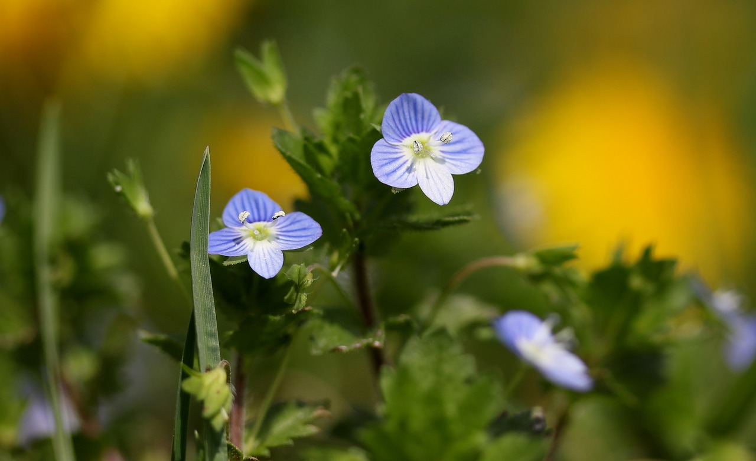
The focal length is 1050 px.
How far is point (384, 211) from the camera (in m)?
0.105
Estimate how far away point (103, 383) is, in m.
0.127
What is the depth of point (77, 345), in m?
0.127
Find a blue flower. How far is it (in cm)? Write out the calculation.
Pixel: (261, 231)
Endpoints: (211, 232), (321, 234)
Span in the image = sqrt((321 - 211)**2 + (234 - 232)**2) = 110 px
True span ~ 1.0 cm
Depth = focal length * true span / span in the image = 1050 * 1.0 / 110 = 9.5 cm
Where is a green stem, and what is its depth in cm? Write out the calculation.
Pixel: (269, 396)
Endpoints: (247, 450), (291, 345)
Span in the image = sqrt((291 - 247)**2 + (450 - 345)**2) = 114 px
True span ~ 1.1 cm
Depth = focal length * true span / span in the image = 1050 * 1.1 / 114 = 10.1 cm
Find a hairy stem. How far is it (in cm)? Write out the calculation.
Pixel: (367, 306)
Endpoints: (357, 251), (377, 375)
Span in the image = sqrt((377 - 357)**2 + (375 - 251)**2) = 126 px
True span ~ 1.3 cm
Depth = focal length * true span / span in the image = 1050 * 1.3 / 126 = 10.8 cm
